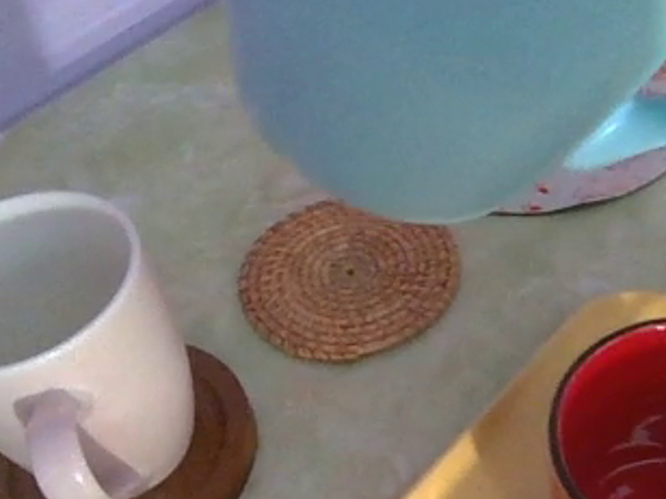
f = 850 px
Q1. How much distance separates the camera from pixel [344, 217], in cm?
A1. about 44.7 cm

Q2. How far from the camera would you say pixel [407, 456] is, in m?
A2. about 0.344 m

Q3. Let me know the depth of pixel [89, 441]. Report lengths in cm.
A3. about 29.5 cm

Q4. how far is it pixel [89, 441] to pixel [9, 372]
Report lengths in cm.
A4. about 4.3 cm

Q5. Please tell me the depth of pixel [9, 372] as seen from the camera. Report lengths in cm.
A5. about 26.5 cm

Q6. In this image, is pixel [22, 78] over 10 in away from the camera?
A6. yes

